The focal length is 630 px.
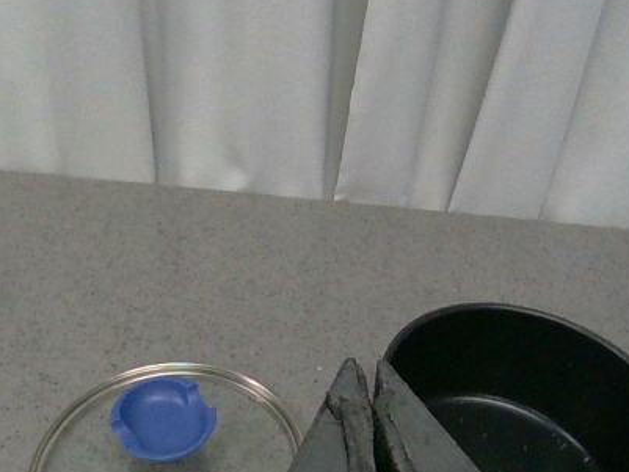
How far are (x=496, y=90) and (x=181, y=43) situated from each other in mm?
304

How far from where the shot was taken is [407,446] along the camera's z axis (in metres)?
0.08

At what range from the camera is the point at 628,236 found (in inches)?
26.79

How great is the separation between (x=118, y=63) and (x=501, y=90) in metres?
0.37

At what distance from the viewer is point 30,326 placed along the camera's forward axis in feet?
1.57

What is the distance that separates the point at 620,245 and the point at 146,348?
1.622 ft

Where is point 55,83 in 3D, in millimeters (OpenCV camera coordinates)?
(-258, -151, 624)

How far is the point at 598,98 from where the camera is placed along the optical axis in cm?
62.2

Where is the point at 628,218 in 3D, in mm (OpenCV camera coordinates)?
(340, -18, 686)

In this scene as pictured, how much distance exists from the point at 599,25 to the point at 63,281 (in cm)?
53.4

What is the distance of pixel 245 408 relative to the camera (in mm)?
428

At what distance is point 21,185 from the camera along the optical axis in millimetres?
655

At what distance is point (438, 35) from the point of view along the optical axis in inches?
23.28

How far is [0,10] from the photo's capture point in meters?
0.59

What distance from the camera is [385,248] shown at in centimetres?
61.5

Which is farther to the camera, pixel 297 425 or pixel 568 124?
pixel 568 124

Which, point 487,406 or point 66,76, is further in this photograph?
point 66,76

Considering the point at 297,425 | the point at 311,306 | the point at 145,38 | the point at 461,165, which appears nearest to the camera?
the point at 297,425

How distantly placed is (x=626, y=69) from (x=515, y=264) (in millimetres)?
209

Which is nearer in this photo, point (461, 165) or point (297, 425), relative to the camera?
point (297, 425)

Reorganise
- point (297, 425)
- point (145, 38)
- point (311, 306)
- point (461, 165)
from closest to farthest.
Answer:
point (297, 425) → point (311, 306) → point (145, 38) → point (461, 165)

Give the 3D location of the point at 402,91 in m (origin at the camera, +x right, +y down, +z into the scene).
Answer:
(0.083, -0.137, 0.607)

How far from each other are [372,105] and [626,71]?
240 millimetres
